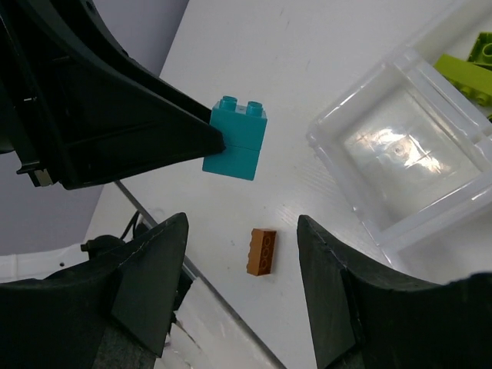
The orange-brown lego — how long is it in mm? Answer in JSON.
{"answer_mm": 63}
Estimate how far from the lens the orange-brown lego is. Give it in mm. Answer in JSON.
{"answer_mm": 420}
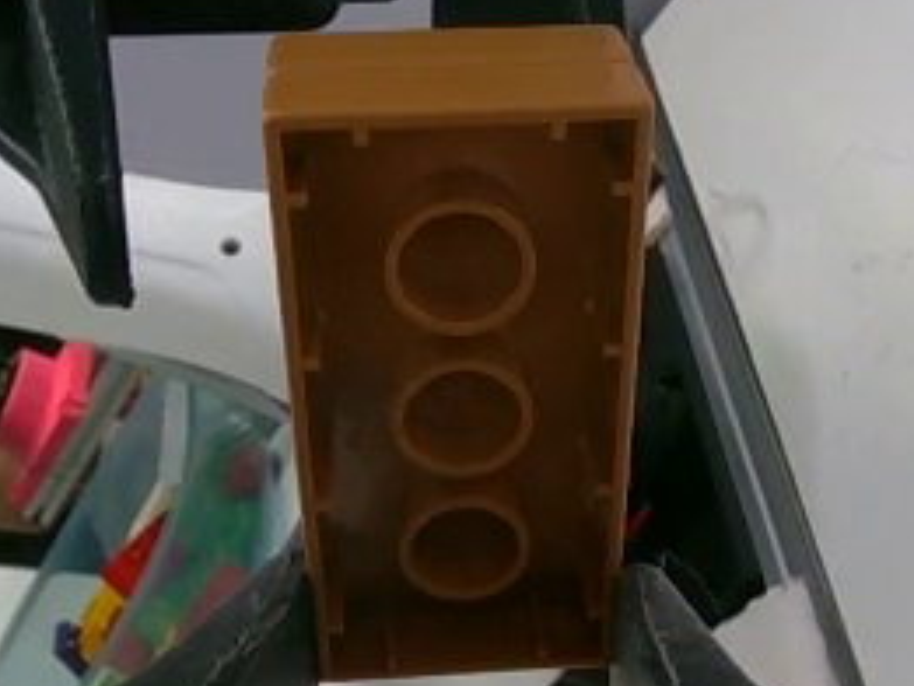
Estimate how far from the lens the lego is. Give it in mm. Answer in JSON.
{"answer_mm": 125}
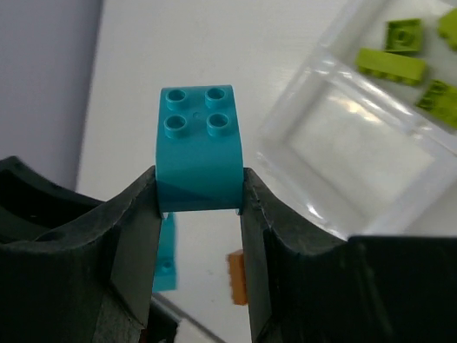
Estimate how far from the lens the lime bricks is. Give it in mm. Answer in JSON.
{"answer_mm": 325}
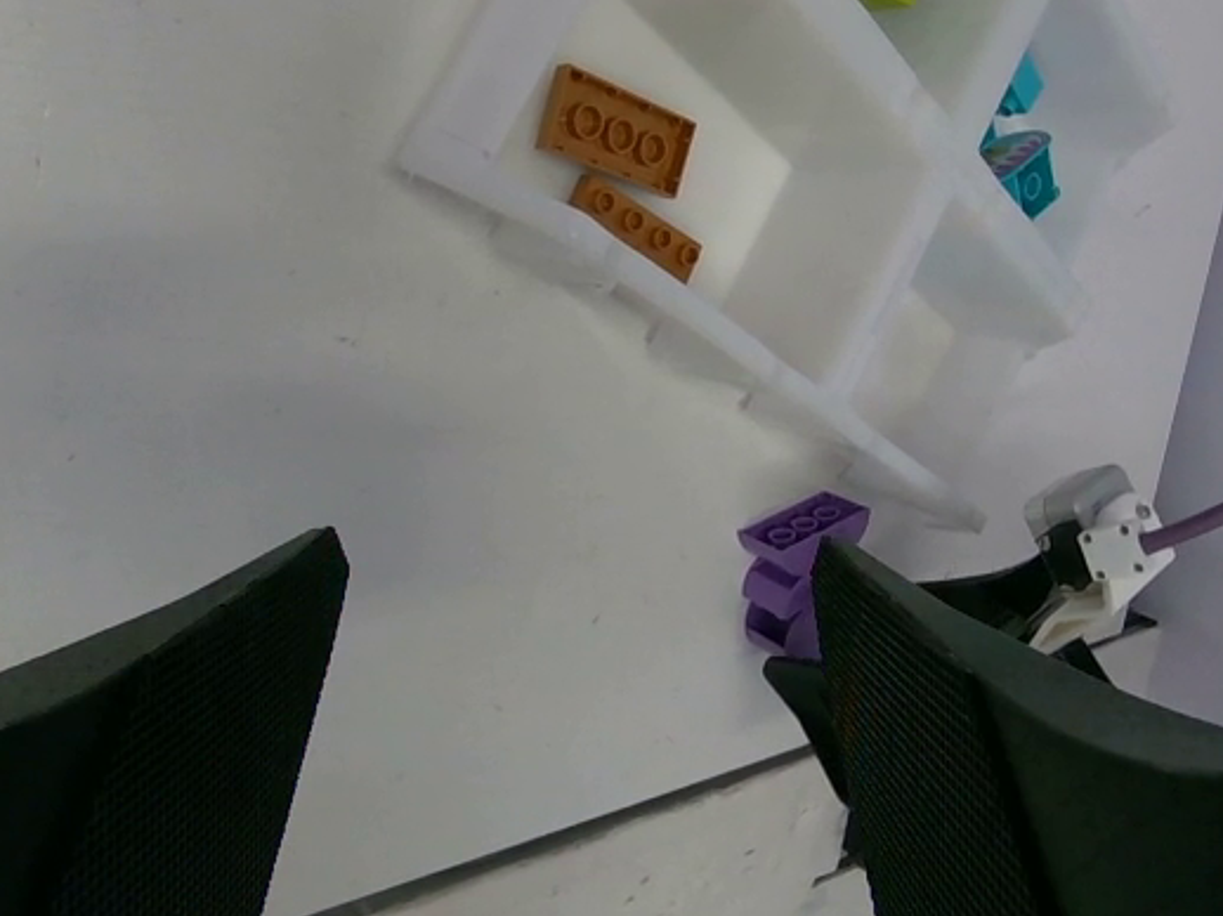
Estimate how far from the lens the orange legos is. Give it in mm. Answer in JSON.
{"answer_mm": 356}
